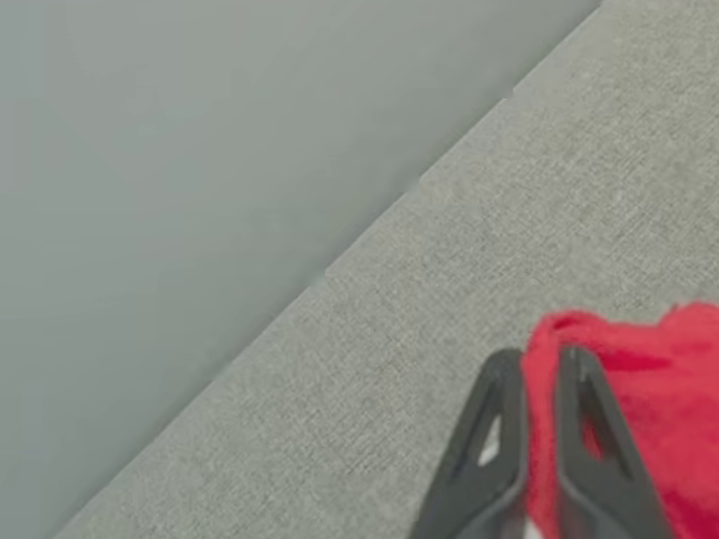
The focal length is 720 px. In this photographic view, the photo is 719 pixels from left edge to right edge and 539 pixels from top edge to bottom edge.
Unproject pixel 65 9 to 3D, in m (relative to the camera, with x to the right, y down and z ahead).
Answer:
(-0.147, -0.132, 0.412)

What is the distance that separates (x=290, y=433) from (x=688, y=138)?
18.6cm

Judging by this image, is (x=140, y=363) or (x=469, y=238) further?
(x=140, y=363)

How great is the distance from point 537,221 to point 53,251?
0.330 m

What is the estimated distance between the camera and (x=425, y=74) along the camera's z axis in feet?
1.769

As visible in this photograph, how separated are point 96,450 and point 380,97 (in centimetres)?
34.5

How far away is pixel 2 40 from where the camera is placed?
1.331 ft

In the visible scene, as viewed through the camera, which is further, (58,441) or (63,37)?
(58,441)

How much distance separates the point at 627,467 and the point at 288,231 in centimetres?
49.2

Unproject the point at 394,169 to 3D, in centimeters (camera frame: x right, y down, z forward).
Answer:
(2.9, -7.8, 57.3)

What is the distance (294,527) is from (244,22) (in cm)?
31.7

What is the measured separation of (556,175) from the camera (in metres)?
0.279

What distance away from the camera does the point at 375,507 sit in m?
0.237

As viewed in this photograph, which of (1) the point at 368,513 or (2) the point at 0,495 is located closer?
(1) the point at 368,513

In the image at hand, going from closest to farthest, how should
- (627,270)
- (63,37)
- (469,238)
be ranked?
(627,270) < (469,238) < (63,37)

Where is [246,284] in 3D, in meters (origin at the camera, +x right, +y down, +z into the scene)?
(-0.082, 0.012, 0.570)

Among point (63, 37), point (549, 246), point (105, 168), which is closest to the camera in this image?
point (549, 246)

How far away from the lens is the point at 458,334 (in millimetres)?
259

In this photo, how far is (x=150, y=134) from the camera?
47.1cm

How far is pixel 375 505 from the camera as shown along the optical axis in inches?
9.32

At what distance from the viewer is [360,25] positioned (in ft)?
1.623

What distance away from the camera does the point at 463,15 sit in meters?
0.526

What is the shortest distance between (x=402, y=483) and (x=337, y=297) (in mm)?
99
